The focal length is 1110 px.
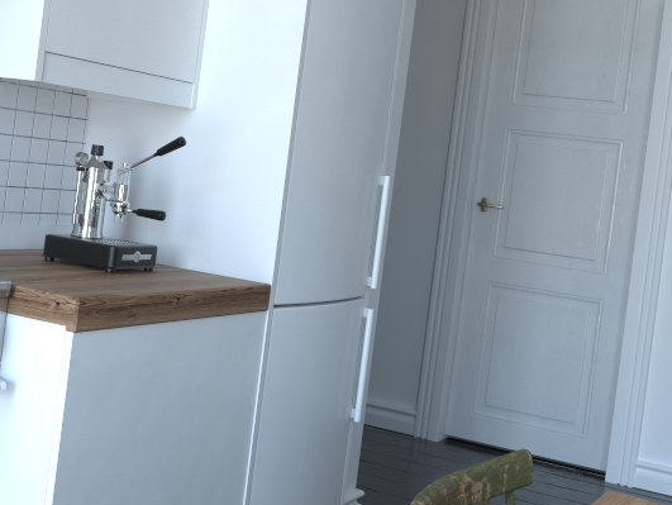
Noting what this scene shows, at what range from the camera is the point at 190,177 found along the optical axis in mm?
3187

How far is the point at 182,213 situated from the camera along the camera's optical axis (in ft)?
10.5

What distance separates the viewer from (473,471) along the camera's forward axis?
5.30 ft

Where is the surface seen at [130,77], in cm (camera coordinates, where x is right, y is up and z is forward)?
(-53, 46, 291)

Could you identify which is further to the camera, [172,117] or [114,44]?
[172,117]

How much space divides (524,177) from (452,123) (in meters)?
0.42

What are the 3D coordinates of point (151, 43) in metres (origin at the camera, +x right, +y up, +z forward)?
(-0.49, 0.56, 2.95)

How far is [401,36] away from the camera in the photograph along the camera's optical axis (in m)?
3.56

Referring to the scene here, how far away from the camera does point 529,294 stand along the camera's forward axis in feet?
16.8

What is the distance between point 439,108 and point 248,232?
93.0 inches

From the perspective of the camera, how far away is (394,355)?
212 inches

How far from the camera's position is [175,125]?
10.5 feet

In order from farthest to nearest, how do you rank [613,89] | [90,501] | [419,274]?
[419,274] → [613,89] → [90,501]

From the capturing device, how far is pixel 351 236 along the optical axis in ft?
11.1

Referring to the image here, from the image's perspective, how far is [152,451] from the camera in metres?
2.70

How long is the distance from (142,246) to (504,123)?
8.56 feet

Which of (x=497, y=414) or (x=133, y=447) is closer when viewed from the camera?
(x=133, y=447)

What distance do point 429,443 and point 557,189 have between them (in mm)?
1314

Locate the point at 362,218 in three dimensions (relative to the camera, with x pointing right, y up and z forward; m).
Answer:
(0.08, 0.11, 3.46)

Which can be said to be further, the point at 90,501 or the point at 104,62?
the point at 104,62

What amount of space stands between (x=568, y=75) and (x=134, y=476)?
3.11 m

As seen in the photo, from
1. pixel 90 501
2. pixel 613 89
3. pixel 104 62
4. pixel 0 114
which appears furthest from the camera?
pixel 613 89

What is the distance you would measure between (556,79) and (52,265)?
287 centimetres
